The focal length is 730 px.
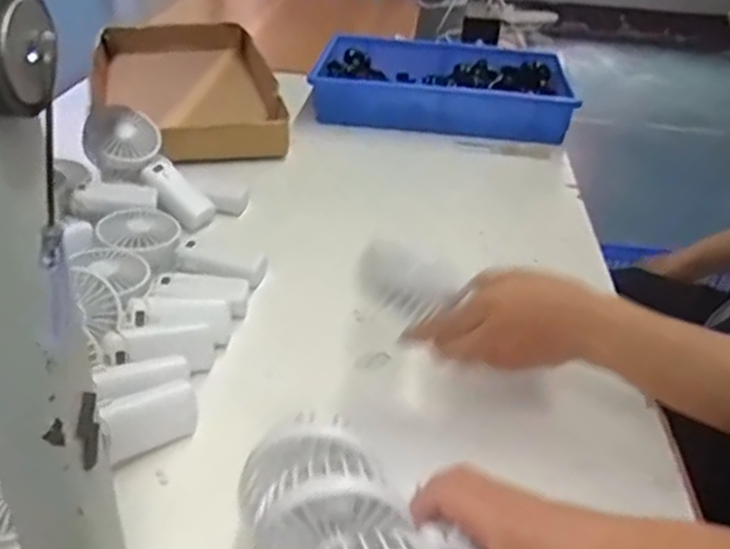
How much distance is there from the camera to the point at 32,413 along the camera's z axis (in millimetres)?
324

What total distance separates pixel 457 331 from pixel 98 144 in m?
0.50

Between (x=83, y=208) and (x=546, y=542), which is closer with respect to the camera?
(x=546, y=542)

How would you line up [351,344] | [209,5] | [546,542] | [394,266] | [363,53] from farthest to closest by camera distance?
[209,5], [363,53], [351,344], [394,266], [546,542]

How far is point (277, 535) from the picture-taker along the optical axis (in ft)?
1.27

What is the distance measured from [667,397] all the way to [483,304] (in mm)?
160

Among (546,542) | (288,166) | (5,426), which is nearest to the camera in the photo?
(5,426)

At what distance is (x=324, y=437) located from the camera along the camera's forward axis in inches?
16.51

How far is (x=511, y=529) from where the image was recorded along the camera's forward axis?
39.4 centimetres

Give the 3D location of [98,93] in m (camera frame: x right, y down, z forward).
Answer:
(-0.410, -0.278, 1.124)

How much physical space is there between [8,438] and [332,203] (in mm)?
728

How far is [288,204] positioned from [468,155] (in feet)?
0.95

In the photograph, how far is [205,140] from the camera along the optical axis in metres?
1.00

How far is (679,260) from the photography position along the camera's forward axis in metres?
1.16

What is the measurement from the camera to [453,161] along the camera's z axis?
1086mm

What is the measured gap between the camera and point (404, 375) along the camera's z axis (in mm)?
665

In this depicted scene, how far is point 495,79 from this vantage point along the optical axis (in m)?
1.27

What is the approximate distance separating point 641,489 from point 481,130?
0.69 m

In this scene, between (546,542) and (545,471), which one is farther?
(545,471)

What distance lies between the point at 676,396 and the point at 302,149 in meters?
0.66

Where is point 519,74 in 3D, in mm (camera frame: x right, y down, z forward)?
(274, -354, 1296)

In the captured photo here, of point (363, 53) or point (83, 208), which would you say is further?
point (363, 53)

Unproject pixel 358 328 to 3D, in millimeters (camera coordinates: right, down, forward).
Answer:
(-7, 52, 713)
